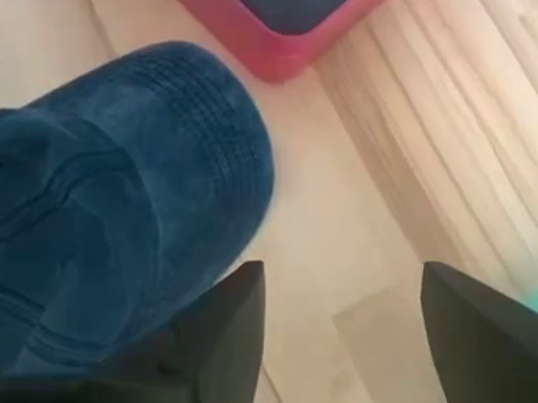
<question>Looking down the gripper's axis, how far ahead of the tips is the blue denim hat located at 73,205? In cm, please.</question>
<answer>10.5 cm</answer>
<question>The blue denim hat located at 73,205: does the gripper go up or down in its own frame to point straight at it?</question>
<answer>down</answer>
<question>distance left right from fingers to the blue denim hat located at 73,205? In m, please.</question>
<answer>left 0.117 m</answer>
